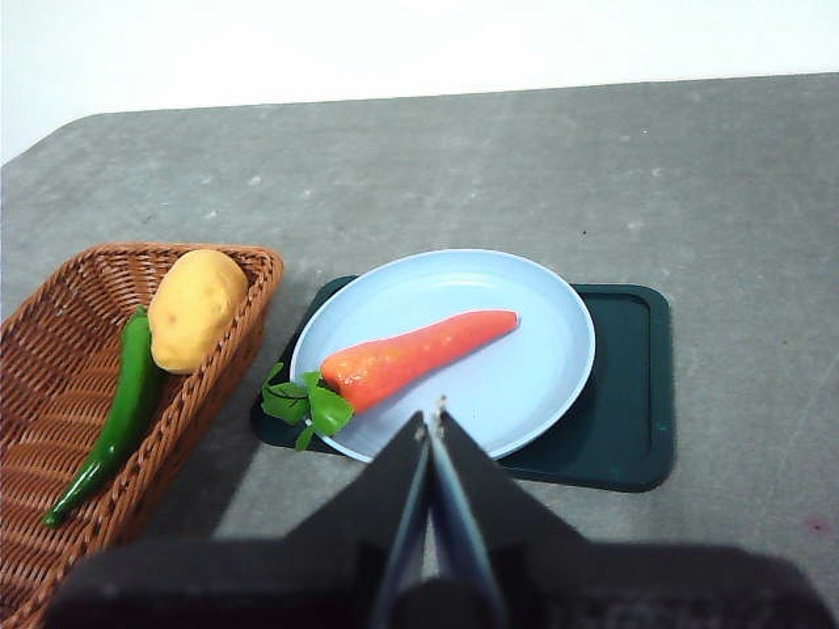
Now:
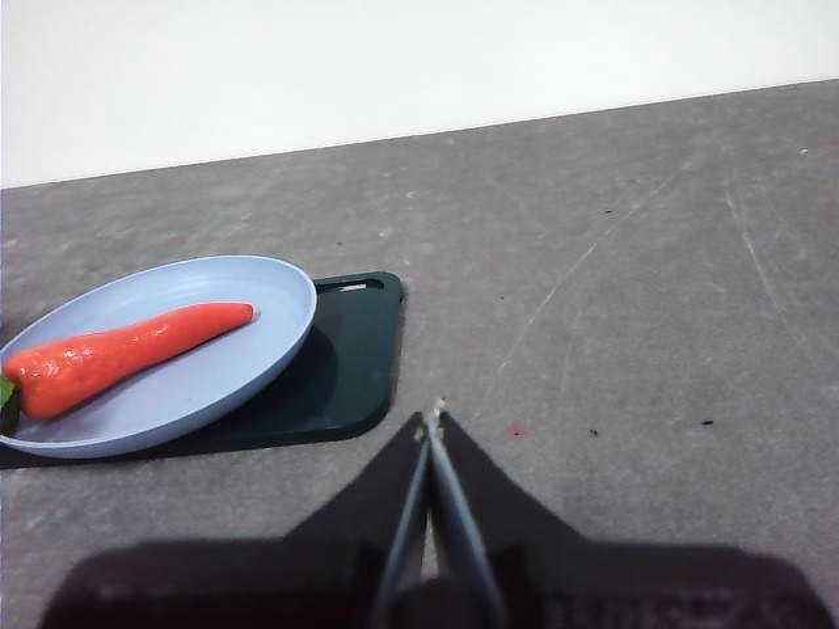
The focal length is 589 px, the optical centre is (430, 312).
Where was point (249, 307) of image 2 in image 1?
[514, 315]
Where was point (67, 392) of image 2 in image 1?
[375, 397]
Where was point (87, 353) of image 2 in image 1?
[388, 360]
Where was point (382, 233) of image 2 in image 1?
[631, 225]
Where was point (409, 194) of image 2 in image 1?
[656, 172]
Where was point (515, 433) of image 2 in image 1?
[816, 526]
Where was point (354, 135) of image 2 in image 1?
[582, 77]
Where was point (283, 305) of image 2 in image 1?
[547, 317]
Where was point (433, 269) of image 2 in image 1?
[697, 287]
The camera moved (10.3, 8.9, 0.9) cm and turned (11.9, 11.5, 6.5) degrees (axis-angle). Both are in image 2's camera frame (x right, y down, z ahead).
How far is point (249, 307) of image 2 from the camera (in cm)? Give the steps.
Match in image 1: (514, 315)
Lens distortion: small
With the camera's turn undone = (514, 315) rotated by (-11.9, -11.5, -6.5) degrees = (402, 436)
Disparity in x = 402 - 249 = 153 px
Pixels from centre = 402 - 430 = -28 px
Depth = (focal length × move right - pixels from centre × move ahead) / disparity = (589 × 10.3 - (-28) × 0.9) / 153 = (6066.7 - (-25.2)) / 153 = 6091.9 / 153 = 39.8 cm
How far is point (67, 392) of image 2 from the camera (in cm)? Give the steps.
Match in image 1: (375, 397)
Lens distortion: small
With the camera's turn undone = (375, 397) rotated by (-11.9, -11.5, -6.5) degrees = (263, 548)
Disparity in x = 263 - 67 = 196 px
Pixels from centre = 263 - 430 = -167 px
Depth = (focal length × move right - pixels from centre × move ahead) / disparity = (589 × 10.3 - (-167) × 0.9) / 196 = (6066.7 - (-150.3)) / 196 = 6217 / 196 = 31.7 cm
